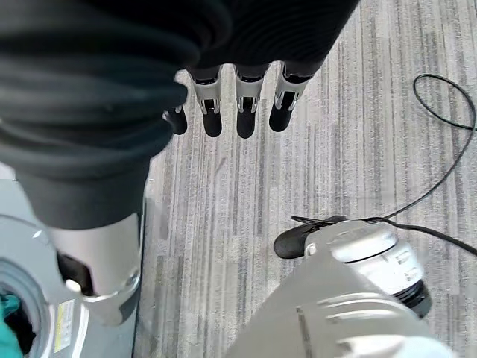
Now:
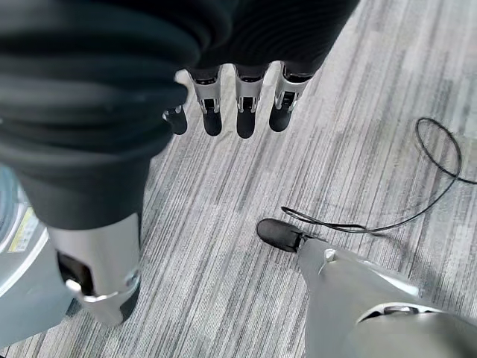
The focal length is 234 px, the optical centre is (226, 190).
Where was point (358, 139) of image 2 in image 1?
[355, 124]
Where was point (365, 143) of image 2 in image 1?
[365, 126]
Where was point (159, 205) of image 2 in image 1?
[181, 253]
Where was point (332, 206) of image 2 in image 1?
[352, 202]
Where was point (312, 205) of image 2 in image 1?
[332, 207]
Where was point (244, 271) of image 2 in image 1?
hidden
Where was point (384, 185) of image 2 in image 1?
[401, 163]
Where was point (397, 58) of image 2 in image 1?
[368, 28]
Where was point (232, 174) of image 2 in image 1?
[241, 201]
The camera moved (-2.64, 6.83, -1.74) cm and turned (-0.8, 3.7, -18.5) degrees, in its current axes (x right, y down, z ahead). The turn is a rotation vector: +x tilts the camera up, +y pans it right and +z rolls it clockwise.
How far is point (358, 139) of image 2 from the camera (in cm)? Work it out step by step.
Match in image 1: (355, 124)
Lens distortion: small
With the camera's turn undone = (355, 124) rotated by (0.8, -3.7, 18.5) degrees = (351, 164)
Disparity in y = 164 - 139 = 25 px
Pixels from centre = 164 - 190 = -26 px
Depth = (focal length · move down - pixels from centre · move ahead) / disparity = (234 · 6.83 - (-26) · (-1.74)) / 25 = (1598.22 - 45.24) / 25 = 1552.98 / 25 = 62.1 cm
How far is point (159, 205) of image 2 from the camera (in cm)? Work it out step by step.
Match in image 1: (181, 253)
Lens distortion: small
With the camera's turn undone = (181, 253) rotated by (0.8, -3.7, 18.5) degrees = (148, 230)
Disparity in y = 230 - 205 = 25 px
Pixels from centre = 230 - 190 = 40 px
Depth = (focal length · move down - pixels from centre · move ahead) / disparity = (234 · 6.83 - 40 · (-1.74)) / 25 = (1598.22 - (-69.6)) / 25 = 1667.82 / 25 = 66.7 cm
